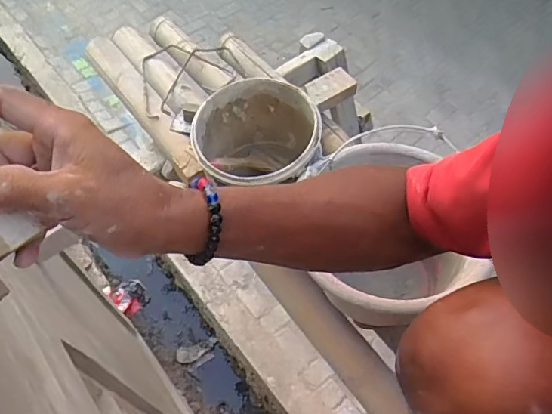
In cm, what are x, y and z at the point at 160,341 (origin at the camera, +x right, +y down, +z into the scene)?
(-56.1, 65.0, 230.6)

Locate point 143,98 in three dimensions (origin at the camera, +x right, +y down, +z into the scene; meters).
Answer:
(-0.257, -0.211, 0.924)

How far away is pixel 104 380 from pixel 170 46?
0.671m

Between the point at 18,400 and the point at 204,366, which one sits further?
the point at 204,366

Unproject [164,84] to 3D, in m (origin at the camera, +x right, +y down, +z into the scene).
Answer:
(-0.223, -0.245, 0.952)

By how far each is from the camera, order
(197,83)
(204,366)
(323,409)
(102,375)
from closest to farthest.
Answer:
(102,375), (197,83), (323,409), (204,366)

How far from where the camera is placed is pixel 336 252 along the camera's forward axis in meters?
0.369

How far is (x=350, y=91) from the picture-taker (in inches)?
34.86

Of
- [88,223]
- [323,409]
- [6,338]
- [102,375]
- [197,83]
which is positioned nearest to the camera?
[88,223]

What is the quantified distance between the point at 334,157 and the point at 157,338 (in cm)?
192.8

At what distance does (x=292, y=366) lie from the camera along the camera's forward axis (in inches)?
80.97

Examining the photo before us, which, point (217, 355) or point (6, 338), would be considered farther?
point (217, 355)

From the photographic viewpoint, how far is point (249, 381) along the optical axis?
2.170m

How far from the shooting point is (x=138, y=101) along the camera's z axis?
3.025 feet

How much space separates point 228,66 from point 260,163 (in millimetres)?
349

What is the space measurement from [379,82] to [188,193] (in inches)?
101.12

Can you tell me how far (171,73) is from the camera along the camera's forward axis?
96.2cm

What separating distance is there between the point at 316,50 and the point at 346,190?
2.557 feet

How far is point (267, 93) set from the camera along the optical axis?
27.71 inches

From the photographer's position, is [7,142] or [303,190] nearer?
[7,142]

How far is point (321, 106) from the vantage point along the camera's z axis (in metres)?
0.874

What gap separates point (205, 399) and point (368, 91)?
1829 mm

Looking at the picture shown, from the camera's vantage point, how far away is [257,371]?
2.025m
